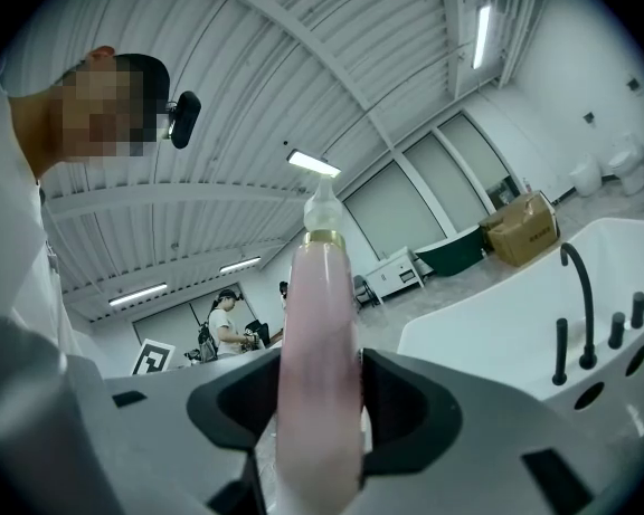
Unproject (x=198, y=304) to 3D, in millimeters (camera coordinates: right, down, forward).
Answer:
(-3920, 1442, 4534)

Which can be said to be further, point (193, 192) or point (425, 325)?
point (193, 192)

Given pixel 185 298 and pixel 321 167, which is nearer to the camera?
pixel 321 167

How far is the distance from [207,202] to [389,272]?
355.5 centimetres

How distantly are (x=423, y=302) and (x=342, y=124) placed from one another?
3.085 m

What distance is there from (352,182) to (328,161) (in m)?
1.264

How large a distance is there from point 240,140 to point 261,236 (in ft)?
9.484

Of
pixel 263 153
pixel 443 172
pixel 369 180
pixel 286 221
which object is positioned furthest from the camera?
pixel 286 221

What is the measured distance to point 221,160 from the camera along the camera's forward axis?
68.74 inches

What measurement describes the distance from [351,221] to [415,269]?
6.665ft

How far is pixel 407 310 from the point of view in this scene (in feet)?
8.409

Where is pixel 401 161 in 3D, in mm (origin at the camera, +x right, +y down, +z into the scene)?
(1770, -2163, 3329)

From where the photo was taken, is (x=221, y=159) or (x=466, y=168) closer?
(x=221, y=159)

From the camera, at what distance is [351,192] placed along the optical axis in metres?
4.203

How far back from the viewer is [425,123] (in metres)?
2.799

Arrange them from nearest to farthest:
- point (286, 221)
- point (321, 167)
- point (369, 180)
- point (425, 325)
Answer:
point (425, 325) → point (321, 167) → point (369, 180) → point (286, 221)

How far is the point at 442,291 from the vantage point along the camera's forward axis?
2.361m

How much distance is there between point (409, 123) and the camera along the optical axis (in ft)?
9.110

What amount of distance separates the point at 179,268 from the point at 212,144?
276.0 cm

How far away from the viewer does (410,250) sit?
11.640ft

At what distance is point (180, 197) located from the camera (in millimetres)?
1611

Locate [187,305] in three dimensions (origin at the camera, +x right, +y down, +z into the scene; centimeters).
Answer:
(-418.9, 143.9, 430.4)

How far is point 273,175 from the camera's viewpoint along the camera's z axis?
2.588 meters
